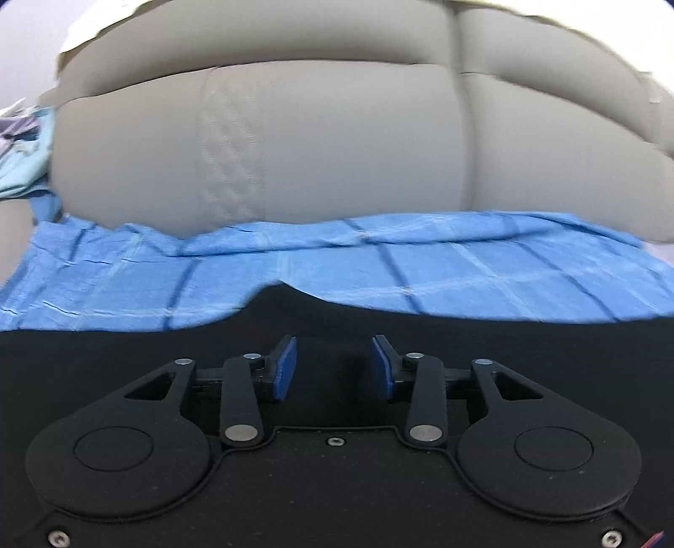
Depth of the spot at pixel (269,88) from the viewer, in centimetres? No need to be exact. Number only.
35

Depth of the blue creased sheet @ (463,269) from the viewer, in centimetres? No need to be exact. Number only.
32

Depth of the padded beige headboard @ (337,147) from the viewer, in centimetres? No need to be exact. Number only.
38

